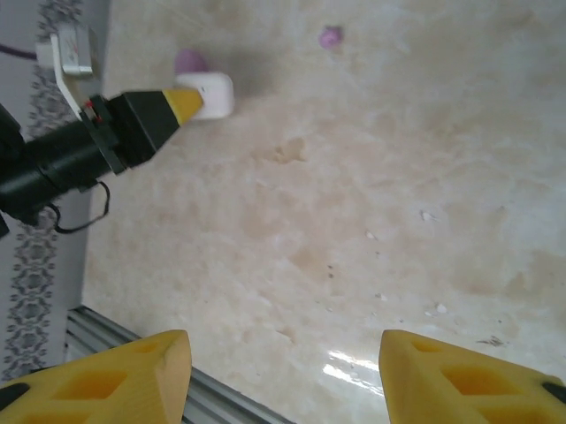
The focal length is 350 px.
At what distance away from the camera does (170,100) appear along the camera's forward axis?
31.6cm

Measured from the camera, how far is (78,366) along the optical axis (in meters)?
0.071

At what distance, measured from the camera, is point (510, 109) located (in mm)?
246

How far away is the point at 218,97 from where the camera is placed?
34.4 cm

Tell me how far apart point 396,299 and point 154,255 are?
0.384 metres

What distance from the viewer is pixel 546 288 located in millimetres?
226

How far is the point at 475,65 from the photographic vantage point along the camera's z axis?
263 millimetres

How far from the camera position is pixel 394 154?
0.300 m

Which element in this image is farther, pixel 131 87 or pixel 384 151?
pixel 131 87

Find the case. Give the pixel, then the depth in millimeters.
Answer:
(212,93), 342 millimeters

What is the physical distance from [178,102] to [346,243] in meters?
0.204

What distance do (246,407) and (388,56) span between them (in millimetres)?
396

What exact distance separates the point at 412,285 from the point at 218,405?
292mm

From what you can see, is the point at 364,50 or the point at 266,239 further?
the point at 266,239

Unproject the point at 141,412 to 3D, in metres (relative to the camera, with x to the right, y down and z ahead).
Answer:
(-0.026, 0.037, 0.064)

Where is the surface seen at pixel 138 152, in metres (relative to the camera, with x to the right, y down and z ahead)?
(-0.133, -0.058, 0.319)

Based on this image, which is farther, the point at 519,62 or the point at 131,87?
the point at 131,87

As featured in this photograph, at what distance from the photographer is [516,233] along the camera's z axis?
0.783 ft
